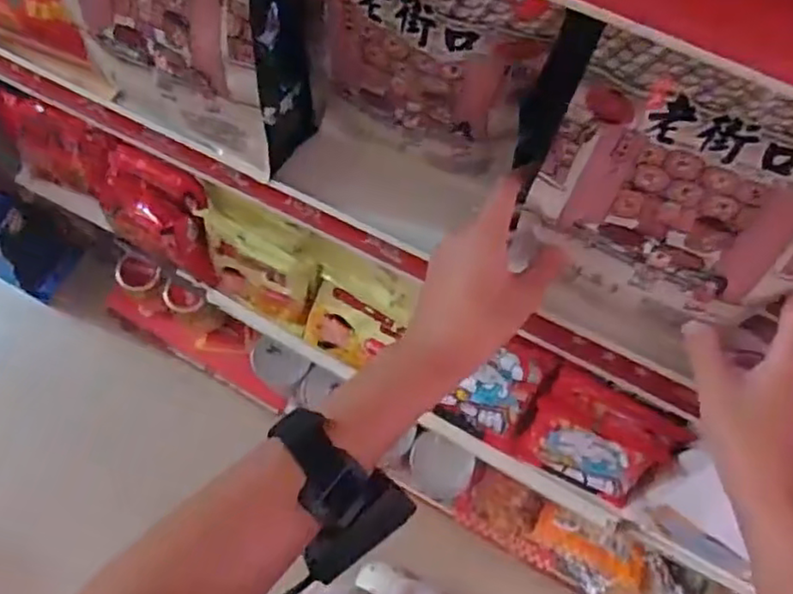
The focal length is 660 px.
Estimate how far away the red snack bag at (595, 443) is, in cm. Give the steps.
Endpoints: (538, 397), (666, 465)
Actual span ≈ 15.4 cm
Apparent span = √((666 − 538)² + (465 − 397)²) = 145 px
Depth = focal length × actual span ÷ apparent span = 660 × 15.4 ÷ 145 = 70.1 cm
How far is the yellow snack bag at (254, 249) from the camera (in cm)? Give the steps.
Endpoints: (206, 184), (299, 333)
Actual span ≈ 20.8 cm
Apparent span = √((299 − 206)² + (333 − 184)²) = 176 px
Depth = focal length × actual span ÷ apparent span = 660 × 20.8 ÷ 176 = 78.0 cm
